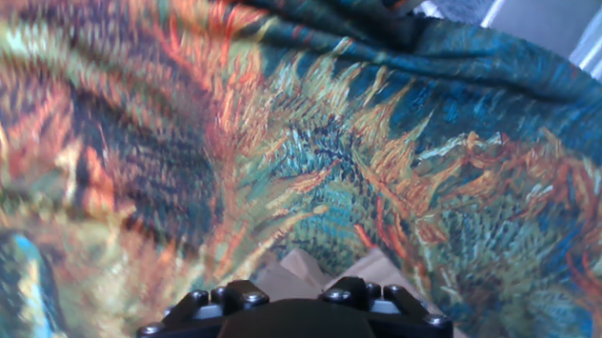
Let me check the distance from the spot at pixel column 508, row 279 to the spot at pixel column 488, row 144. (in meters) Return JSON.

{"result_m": 0.156}

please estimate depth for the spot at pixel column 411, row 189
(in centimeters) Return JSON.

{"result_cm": 46.8}

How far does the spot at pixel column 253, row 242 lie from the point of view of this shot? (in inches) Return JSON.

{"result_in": 17.5}

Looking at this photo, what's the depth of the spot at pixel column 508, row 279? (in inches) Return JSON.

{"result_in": 19.3}

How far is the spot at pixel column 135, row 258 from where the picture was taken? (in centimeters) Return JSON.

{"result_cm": 43.2}

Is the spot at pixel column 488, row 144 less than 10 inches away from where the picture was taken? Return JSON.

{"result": false}

